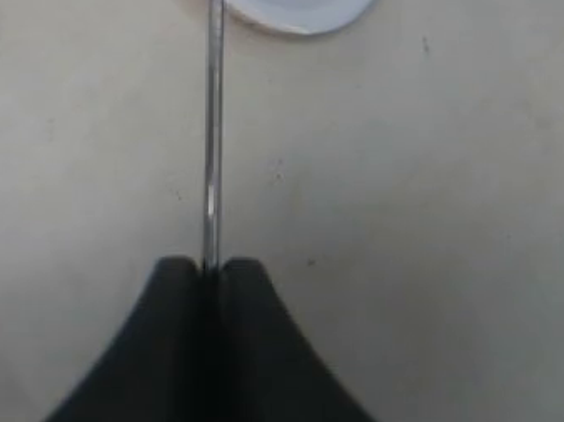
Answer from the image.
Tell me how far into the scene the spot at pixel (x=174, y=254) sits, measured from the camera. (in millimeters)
191 millimeters
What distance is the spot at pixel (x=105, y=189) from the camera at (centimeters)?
18.5 centimeters
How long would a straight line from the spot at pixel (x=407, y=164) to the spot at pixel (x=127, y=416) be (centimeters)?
16.2 centimeters
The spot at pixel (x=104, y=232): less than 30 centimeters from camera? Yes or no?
yes
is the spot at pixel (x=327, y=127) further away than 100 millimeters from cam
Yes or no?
yes
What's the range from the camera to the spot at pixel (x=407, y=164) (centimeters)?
22.9 centimeters
